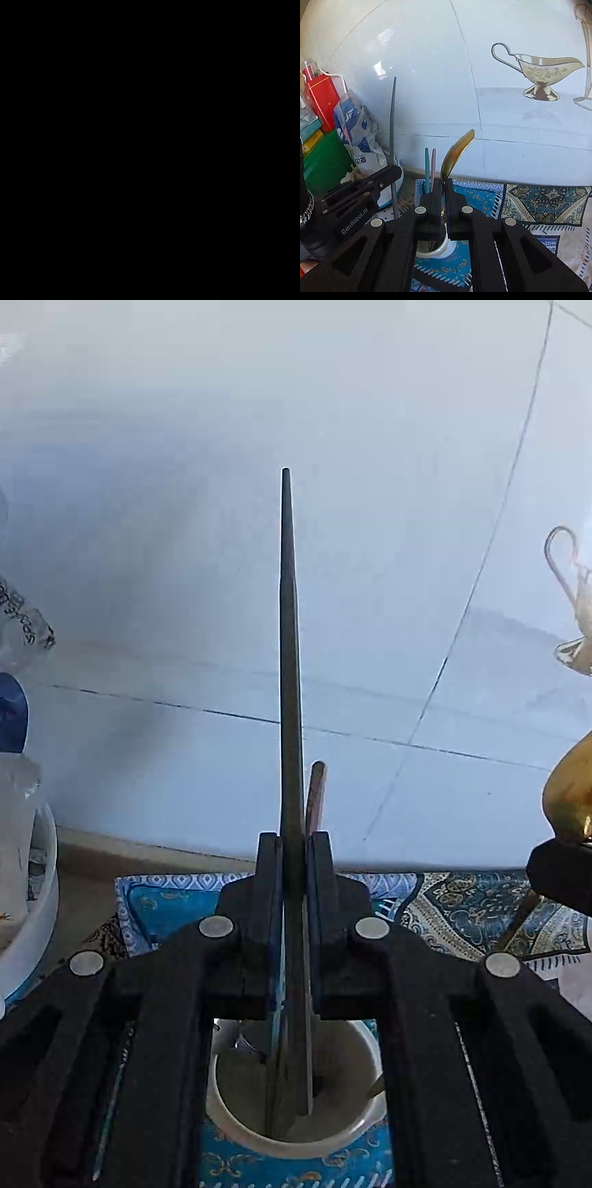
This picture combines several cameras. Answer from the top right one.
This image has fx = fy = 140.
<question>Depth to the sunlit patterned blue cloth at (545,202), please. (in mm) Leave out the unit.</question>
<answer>247</answer>
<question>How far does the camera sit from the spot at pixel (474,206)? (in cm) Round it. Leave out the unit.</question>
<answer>32</answer>
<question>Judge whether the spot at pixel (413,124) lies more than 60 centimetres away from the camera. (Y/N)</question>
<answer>N</answer>
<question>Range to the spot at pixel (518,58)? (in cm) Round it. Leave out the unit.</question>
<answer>13</answer>
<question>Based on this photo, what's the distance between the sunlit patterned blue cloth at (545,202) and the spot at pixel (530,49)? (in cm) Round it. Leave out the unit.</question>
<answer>31</answer>
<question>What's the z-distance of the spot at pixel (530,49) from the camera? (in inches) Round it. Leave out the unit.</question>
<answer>5</answer>
